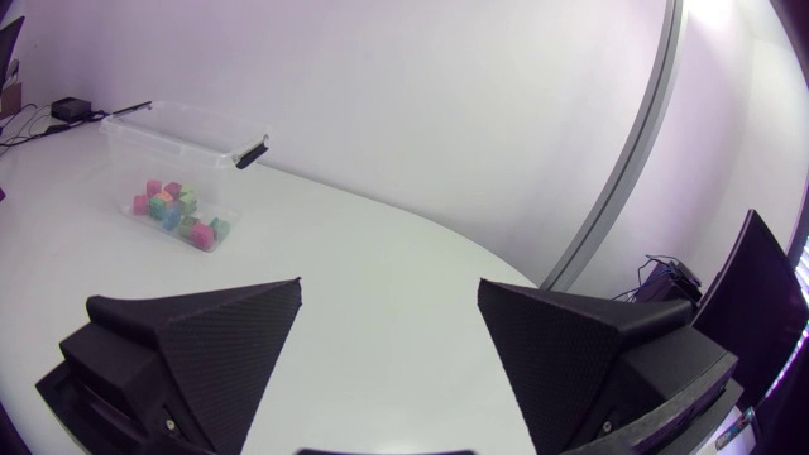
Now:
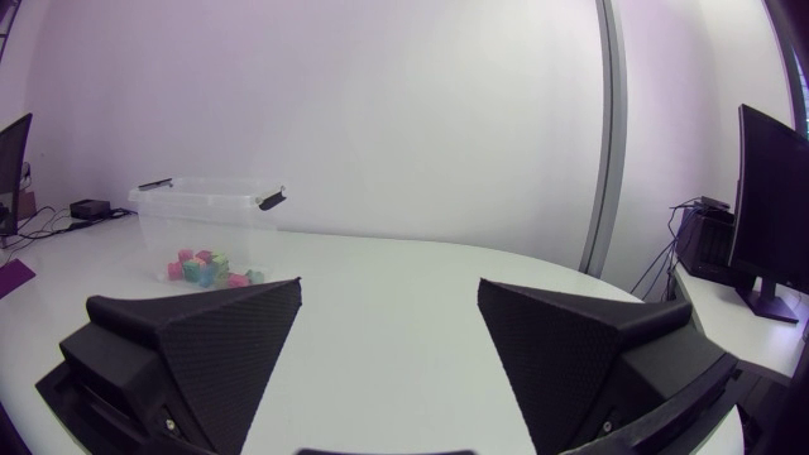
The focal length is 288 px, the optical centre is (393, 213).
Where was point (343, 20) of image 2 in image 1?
out of view
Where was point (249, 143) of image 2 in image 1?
[245, 65]
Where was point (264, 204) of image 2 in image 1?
[242, 162]
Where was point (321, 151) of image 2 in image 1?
[320, 90]
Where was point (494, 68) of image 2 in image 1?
[529, 57]
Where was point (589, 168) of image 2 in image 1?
[587, 186]
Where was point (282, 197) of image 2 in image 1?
[264, 149]
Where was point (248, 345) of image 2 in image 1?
on the gripper
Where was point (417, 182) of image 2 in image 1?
[412, 148]
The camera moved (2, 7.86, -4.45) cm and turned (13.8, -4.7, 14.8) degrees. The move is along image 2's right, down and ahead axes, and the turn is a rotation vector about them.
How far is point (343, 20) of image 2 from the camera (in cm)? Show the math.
In image 1: out of view, so can't triangulate
Depth by eye ≈ 66.5 cm
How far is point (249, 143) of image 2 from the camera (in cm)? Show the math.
In image 1: (245, 65)
Lens distortion: too large to triangulate
Depth by eye ≈ 74.5 cm
